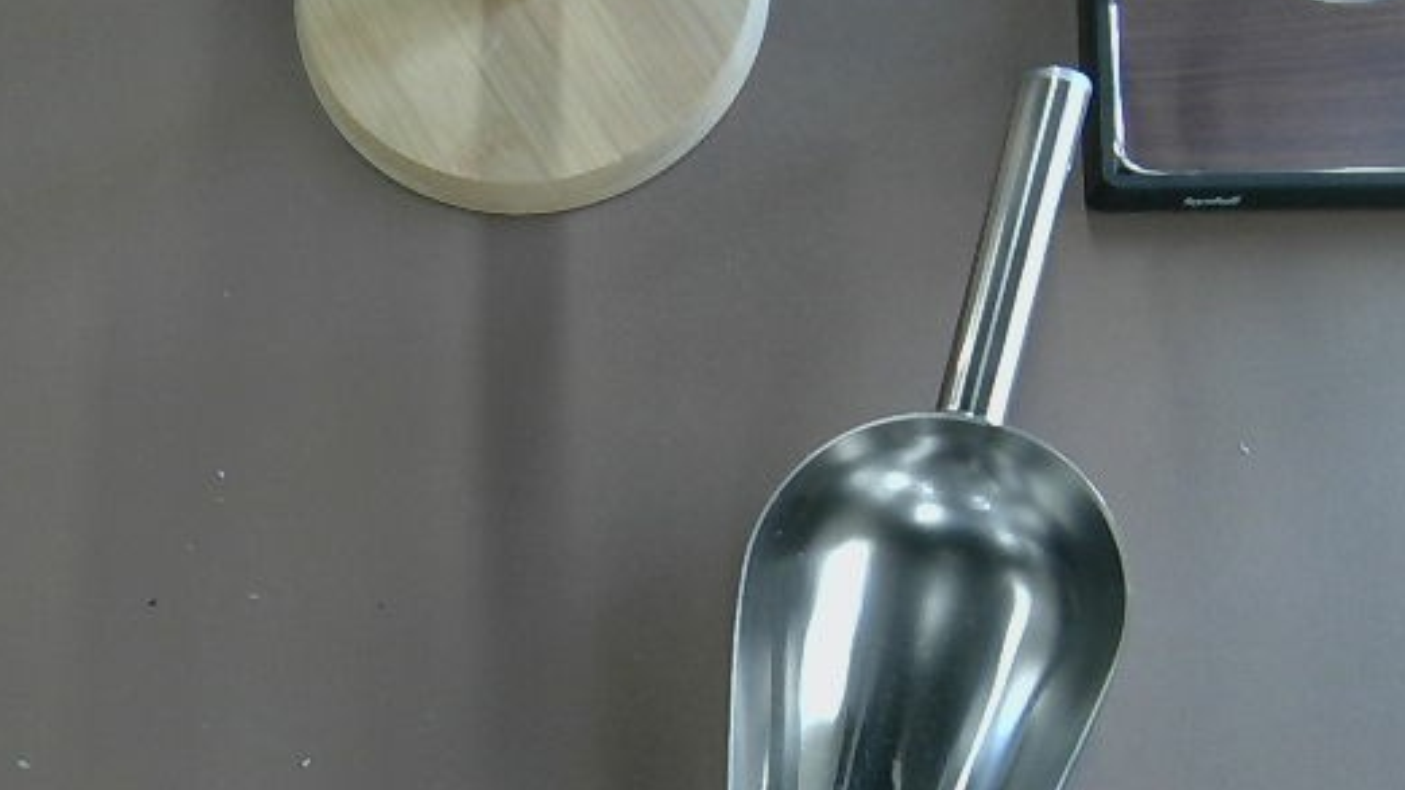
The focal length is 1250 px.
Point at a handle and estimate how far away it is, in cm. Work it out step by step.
Position in the image: (1050, 109)
Opposite edges: (970, 412), (1060, 68)
Size in the image = √((1060 − 970)² + (412 − 68)²) = 356 px
Physical size ≈ 9.1 cm
Depth = focal length × physical size ÷ size in the image = 1250 × 9.1 ÷ 356 = 32.0 cm
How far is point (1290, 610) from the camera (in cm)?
35.2
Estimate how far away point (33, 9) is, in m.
0.414
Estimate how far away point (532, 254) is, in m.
0.387
